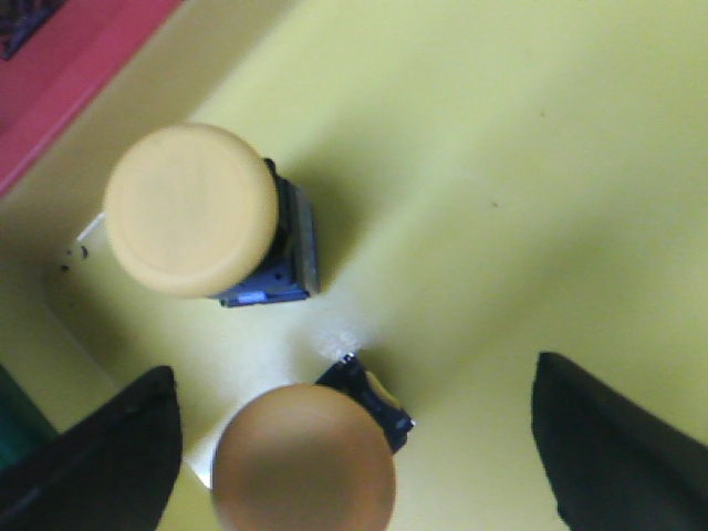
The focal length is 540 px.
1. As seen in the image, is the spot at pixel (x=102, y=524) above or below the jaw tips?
below
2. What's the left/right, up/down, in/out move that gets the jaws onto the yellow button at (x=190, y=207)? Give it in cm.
left 3.6 centimetres, up 4.0 centimetres and forward 1.2 centimetres
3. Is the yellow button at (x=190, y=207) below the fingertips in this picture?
no
